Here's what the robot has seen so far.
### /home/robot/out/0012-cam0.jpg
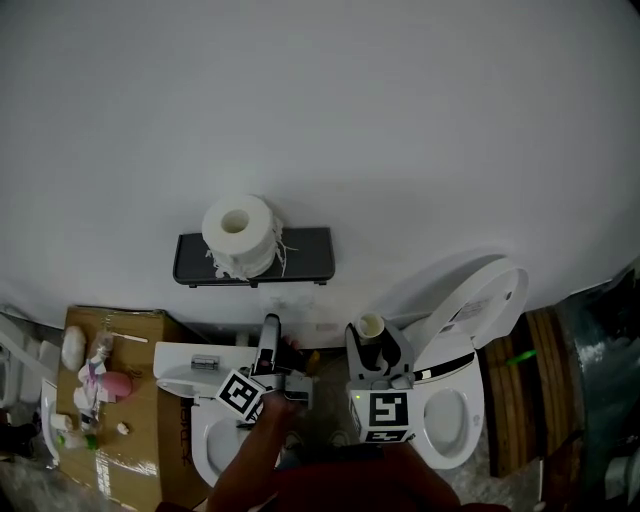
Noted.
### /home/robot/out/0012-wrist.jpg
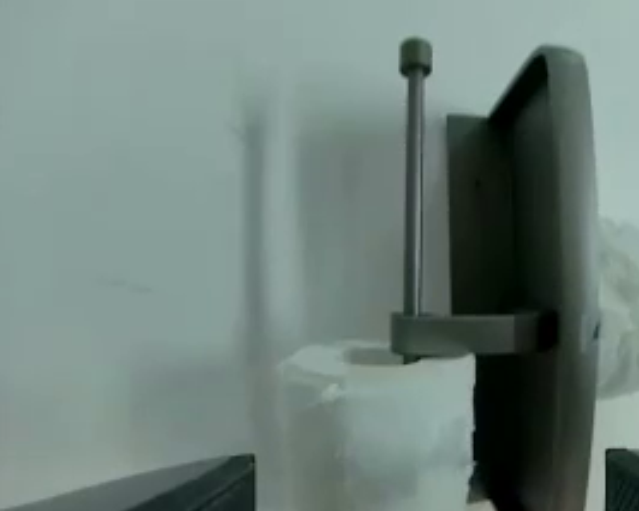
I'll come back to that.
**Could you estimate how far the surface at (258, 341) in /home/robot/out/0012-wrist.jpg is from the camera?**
About 23.2 cm

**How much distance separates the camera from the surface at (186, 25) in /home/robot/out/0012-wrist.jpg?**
About 24.9 cm

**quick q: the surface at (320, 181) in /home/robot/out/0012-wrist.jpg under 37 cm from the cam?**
Yes

